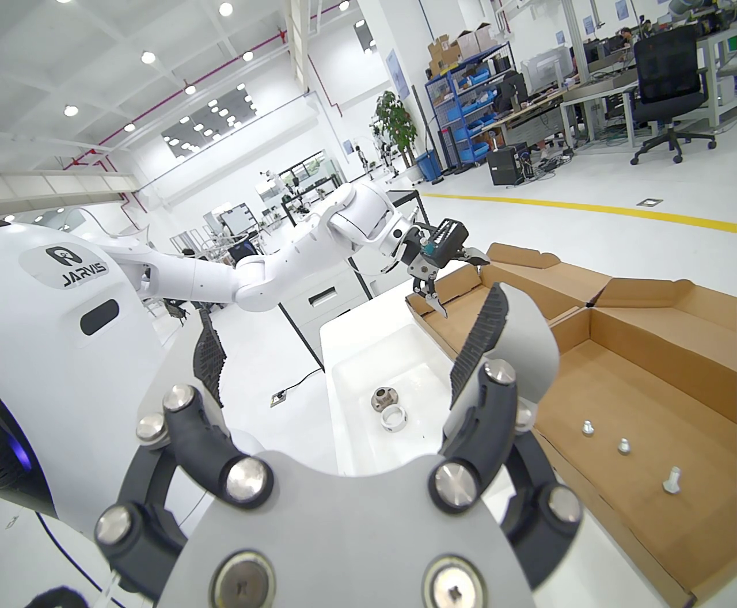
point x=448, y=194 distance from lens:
4.3 m
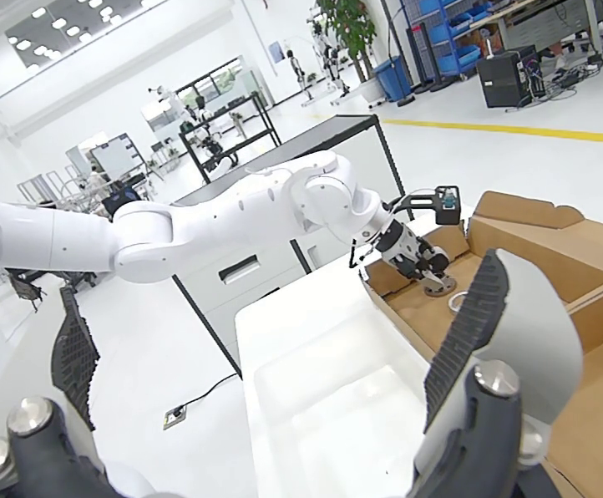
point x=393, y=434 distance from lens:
0.5 m
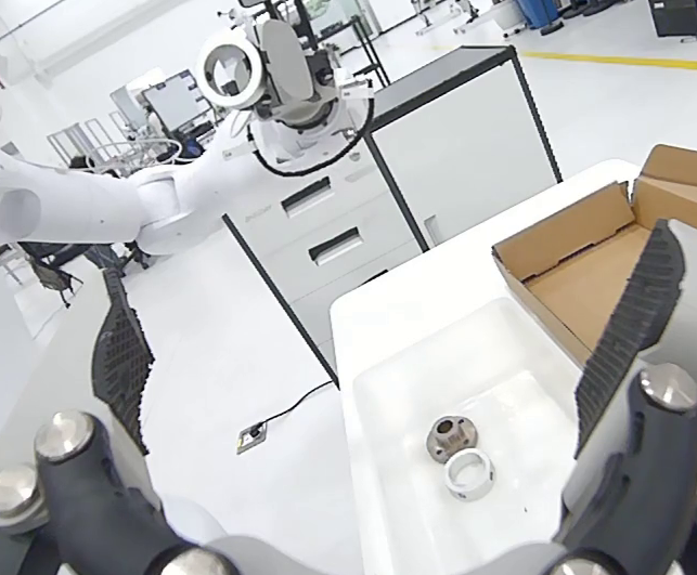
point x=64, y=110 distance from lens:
6.5 m
